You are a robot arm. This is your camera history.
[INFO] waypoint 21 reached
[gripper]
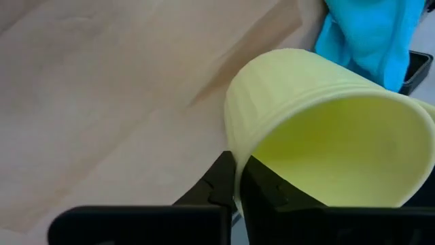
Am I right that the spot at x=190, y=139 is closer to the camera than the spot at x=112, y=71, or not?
Nope.
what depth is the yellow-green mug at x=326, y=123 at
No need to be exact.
14 centimeters.
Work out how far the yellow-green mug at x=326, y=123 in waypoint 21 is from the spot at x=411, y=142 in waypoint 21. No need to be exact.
5 centimeters.
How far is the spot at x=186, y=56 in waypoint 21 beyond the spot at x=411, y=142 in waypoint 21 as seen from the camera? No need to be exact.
4 centimeters.
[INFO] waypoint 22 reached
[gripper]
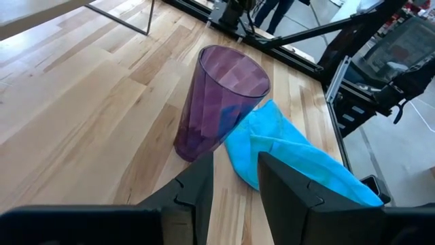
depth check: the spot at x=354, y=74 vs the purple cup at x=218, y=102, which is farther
The spot at x=354, y=74.
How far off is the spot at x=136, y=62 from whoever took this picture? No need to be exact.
44 centimeters.
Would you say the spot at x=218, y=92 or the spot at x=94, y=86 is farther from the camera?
The spot at x=94, y=86.
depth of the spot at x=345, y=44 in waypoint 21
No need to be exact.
20 centimeters.
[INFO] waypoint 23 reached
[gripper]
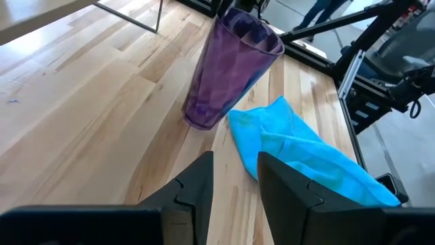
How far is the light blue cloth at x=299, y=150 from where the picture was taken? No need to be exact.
39 centimeters.
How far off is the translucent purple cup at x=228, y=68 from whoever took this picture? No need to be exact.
25 centimeters.
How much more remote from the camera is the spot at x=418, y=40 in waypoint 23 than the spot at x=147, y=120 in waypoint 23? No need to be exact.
182 centimeters.
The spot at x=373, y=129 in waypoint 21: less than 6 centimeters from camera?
Nope.
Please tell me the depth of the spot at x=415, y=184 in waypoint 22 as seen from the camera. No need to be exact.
227 centimeters.
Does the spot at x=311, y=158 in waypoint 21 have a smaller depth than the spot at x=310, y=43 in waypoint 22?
Yep.
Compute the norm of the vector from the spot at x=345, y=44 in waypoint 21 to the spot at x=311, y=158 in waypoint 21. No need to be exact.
12 centimeters.
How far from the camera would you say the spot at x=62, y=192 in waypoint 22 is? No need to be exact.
24 centimeters.
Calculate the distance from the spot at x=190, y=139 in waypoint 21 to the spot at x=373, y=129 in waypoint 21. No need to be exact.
12 centimeters.
